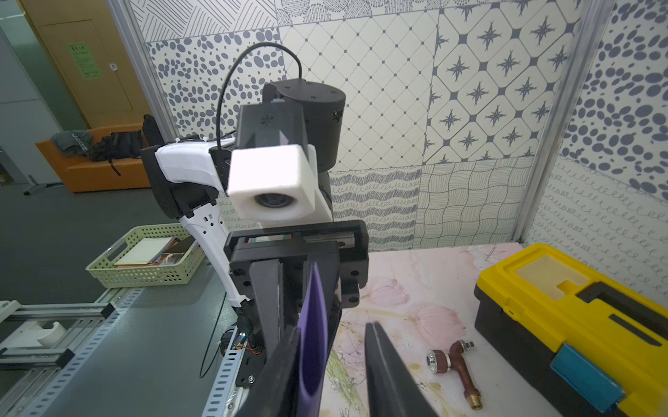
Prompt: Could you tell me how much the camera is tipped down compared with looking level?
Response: 32°.

